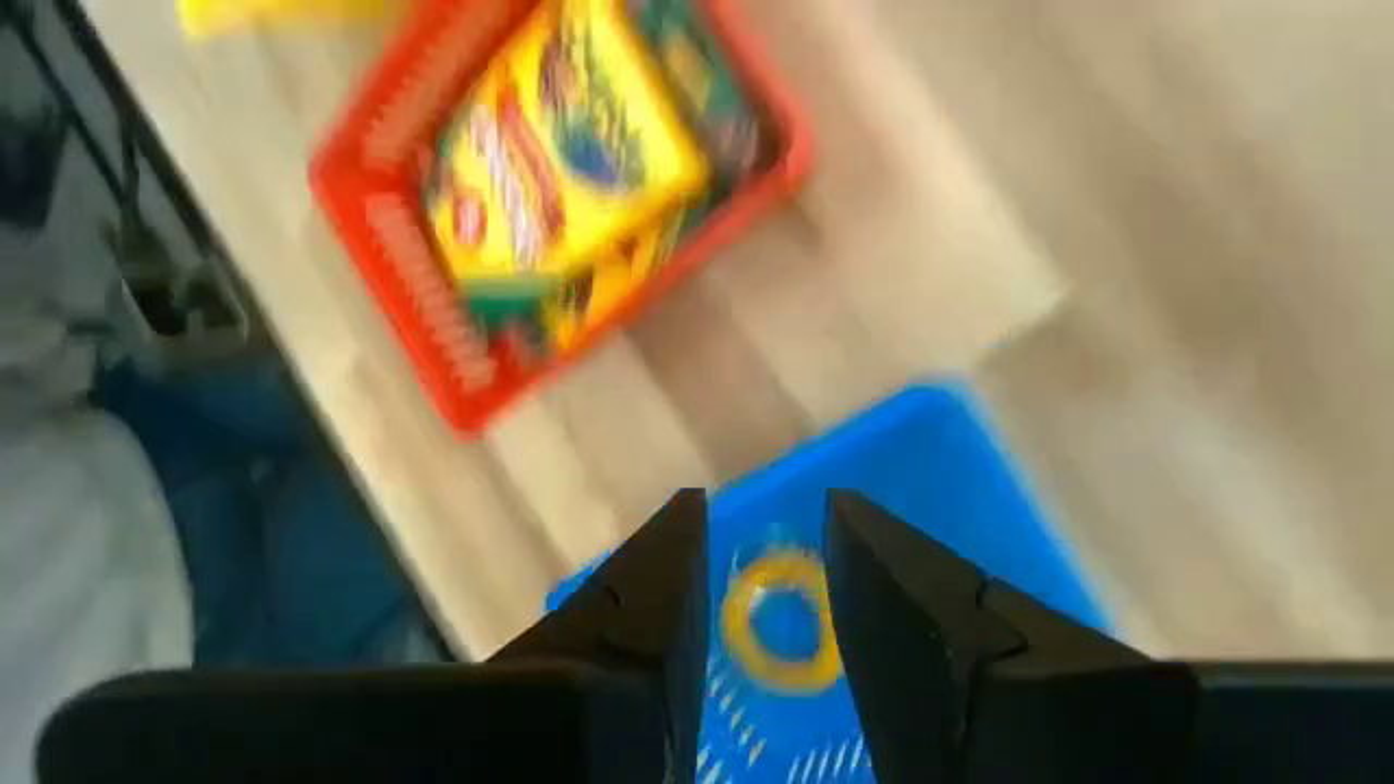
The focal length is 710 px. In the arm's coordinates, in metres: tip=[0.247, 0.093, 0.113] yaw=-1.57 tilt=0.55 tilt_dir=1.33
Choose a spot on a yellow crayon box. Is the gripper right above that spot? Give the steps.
Yellow crayon box: at (569, 155)
Where the gripper would land: (906, 414)
Offset right in the picture ≈ -0.107 m
Offset up in the picture ≈ 0.063 m
Picture right, in the arm's axes = (cos(yaw), sin(yaw)) = (cos(-1.57), sin(-1.57)) = (0.001, -1.000)
Picture up, in the arm's axes = (-sin(yaw), cos(yaw)) = (1.000, 0.001)
Move = offset right · picture right + offset up · picture up = -0.107 · (0.001, -1.000) + 0.063 · (1.000, 0.001) = (0.063, 0.107) m
Goal = tip + move = (0.247, 0.093) + (0.063, 0.107) = (0.310, 0.200) m
Distance to move = √(0.063² + 0.107²) = 0.124 m
Lined up (within 0.02 m)? 0.124 ≥ 0.02, so no
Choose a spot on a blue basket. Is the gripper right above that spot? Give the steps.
Blue basket: at (911, 454)
Where the gripper would land: (906, 414)
Offset right in the picture ≈ -0.012 m
Offset up in the picture ≈ -0.027 m
Picture right, in the arm's axes = (cos(yaw), sin(yaw)) = (cos(-1.57), sin(-1.57)) = (0.001, -1.000)
Picture up, in the arm's axes = (-sin(yaw), cos(yaw)) = (1.000, 0.001)
Move = offset right · picture right + offset up · picture up = -0.012 · (0.001, -1.000) + (-0.027) · (1.000, 0.001) = (-0.027, 0.012) m
Goal = tip + move = (0.247, 0.093) + (-0.027, 0.012) = (0.220, 0.105) m
Distance to move = √((-0.027)² + 0.012²) = 0.030 m
Lined up (within 0.02 m)? 0.030 ≥ 0.02, so no
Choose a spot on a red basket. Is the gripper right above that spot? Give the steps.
Red basket: at (364, 170)
Where the gripper would land: (906, 414)
Offset right in the picture ≈ -0.195 m
Offset up in the picture ≈ 0.062 m
Picture right, in the arm's axes = (cos(yaw), sin(yaw)) = (cos(-1.57), sin(-1.57)) = (0.001, -1.000)
Picture up, in the arm's axes = (-sin(yaw), cos(yaw)) = (1.000, 0.001)
Move = offset right · picture right + offset up · picture up = -0.195 · (0.001, -1.000) + 0.062 · (1.000, 0.001) = (0.062, 0.195) m
Goal = tip + move = (0.247, 0.093) + (0.062, 0.195) = (0.309, 0.288) m
Distance to move = √(0.062² + 0.195²) = 0.205 m
Lined up (within 0.02 m)? 0.205 ≥ 0.02, so no
